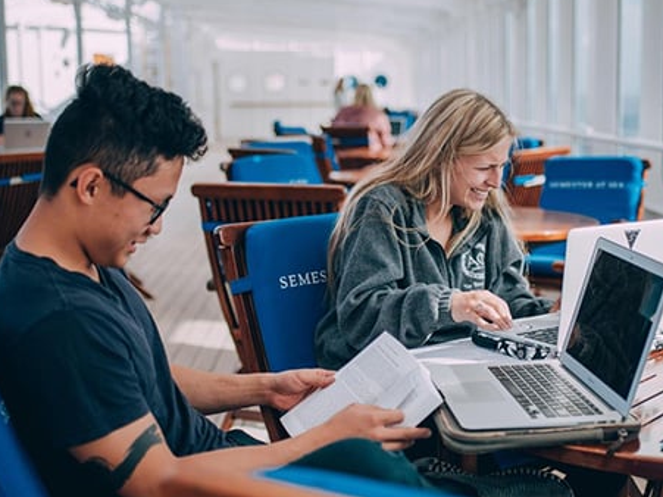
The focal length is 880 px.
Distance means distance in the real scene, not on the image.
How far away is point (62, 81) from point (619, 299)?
673 inches

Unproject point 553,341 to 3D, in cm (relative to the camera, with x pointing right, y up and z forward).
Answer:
(49, -20, 189)

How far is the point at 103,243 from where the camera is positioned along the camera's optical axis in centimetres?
134

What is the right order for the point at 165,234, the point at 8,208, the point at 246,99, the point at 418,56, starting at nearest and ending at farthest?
the point at 8,208 < the point at 165,234 < the point at 418,56 < the point at 246,99

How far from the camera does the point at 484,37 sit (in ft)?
44.1

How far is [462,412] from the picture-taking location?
1.45 m

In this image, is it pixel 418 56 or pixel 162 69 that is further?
pixel 418 56

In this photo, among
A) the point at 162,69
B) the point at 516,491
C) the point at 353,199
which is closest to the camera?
the point at 516,491

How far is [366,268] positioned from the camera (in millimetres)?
2070

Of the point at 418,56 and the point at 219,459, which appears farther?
the point at 418,56

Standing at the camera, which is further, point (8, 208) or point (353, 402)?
point (8, 208)

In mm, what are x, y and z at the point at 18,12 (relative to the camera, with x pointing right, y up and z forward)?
(-5419, 4086, 15658)

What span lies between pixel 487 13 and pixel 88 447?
12.8 metres

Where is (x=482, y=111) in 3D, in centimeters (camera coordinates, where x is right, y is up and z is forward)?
(39, 36, 226)

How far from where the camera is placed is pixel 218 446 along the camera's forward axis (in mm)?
1651

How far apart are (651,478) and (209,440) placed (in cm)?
80

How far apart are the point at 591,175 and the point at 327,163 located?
10.2ft

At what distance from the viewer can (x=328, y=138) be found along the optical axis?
8011mm

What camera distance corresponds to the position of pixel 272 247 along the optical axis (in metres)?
2.20

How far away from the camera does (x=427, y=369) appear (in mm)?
1645

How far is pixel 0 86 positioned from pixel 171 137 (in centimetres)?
944

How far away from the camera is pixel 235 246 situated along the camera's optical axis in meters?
2.23

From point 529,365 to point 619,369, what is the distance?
306 mm
